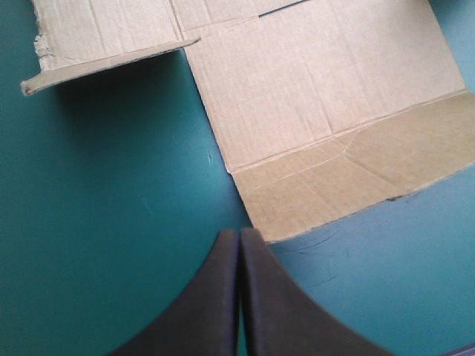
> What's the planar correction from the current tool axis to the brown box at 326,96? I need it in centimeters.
6.2 to the right, 2.4 up
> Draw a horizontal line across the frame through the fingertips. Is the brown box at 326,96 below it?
no
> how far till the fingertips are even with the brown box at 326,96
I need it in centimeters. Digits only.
14.6
